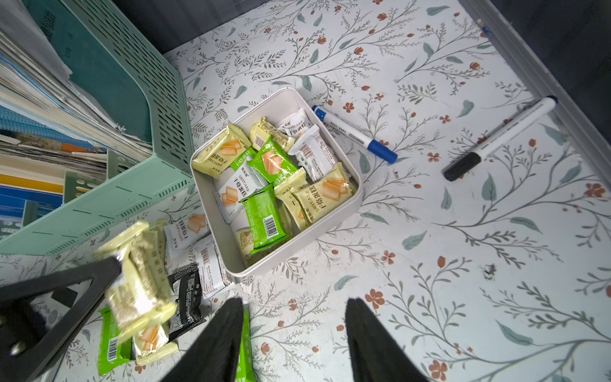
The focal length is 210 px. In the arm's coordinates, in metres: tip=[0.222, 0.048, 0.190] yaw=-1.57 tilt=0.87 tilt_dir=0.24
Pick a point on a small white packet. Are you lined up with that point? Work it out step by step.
Small white packet: at (315, 155)
Spot straight below the gripper: (338, 289)
Error right in the picture ~ -0.017 m
Error up in the picture ~ 0.152 m
Picture right, in the arm's axes = (cos(yaw), sin(yaw)) = (cos(-1.57), sin(-1.57)) = (0.001, -1.000)
Picture up, in the arm's axes = (-sin(yaw), cos(yaw)) = (1.000, 0.001)
Move = error right * picture right + error up * picture up = -0.017 * (0.001, -1.000) + 0.152 * (1.000, 0.001) = (0.152, 0.017) m
Target = tip + move = (0.222, 0.048) + (0.152, 0.017) = (0.374, 0.065) m
Length of the move = sqrt(0.152**2 + 0.017**2) = 0.153 m
Lined up (within 0.02 m)? 0.153 >= 0.02, so no
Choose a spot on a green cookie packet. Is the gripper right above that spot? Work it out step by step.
Green cookie packet: at (270, 234)
Spot straight below the gripper: (338, 289)
Error right in the picture ~ -0.077 m
Error up in the picture ~ 0.059 m
Picture right, in the arm's axes = (cos(yaw), sin(yaw)) = (cos(-1.57), sin(-1.57)) = (0.001, -1.000)
Picture up, in the arm's axes = (-sin(yaw), cos(yaw)) = (1.000, 0.001)
Move = error right * picture right + error up * picture up = -0.077 * (0.001, -1.000) + 0.059 * (1.000, 0.001) = (0.059, 0.077) m
Target = tip + move = (0.222, 0.048) + (0.059, 0.077) = (0.281, 0.125) m
Length of the move = sqrt(0.059**2 + 0.077**2) = 0.097 m
Lined up (within 0.02 m)? 0.097 >= 0.02, so no
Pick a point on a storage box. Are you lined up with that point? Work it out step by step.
Storage box: at (285, 101)
Spot straight below the gripper: (338, 289)
Error right in the picture ~ -0.060 m
Error up in the picture ~ 0.244 m
Picture right, in the arm's axes = (cos(yaw), sin(yaw)) = (cos(-1.57), sin(-1.57)) = (0.001, -1.000)
Picture up, in the arm's axes = (-sin(yaw), cos(yaw)) = (1.000, 0.001)
Move = error right * picture right + error up * picture up = -0.060 * (0.001, -1.000) + 0.244 * (1.000, 0.001) = (0.244, 0.060) m
Target = tip + move = (0.222, 0.048) + (0.244, 0.060) = (0.466, 0.108) m
Length of the move = sqrt(0.244**2 + 0.060**2) = 0.251 m
Lined up (within 0.02 m)? 0.251 >= 0.02, so no
